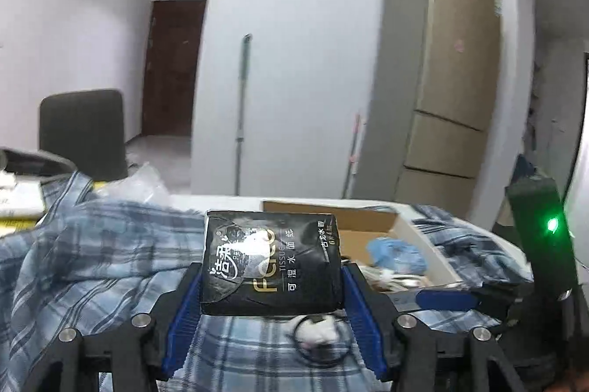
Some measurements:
Turning the camera which way, left or right, would fail to move the plastic bag near column 146, row 187 toward the centre of the frame?
A. left B. right
B
Which half of the frame is the better place to drop a tool that must not touch the part of the plastic bag near column 146, row 187, right or left?
A. right B. left
A
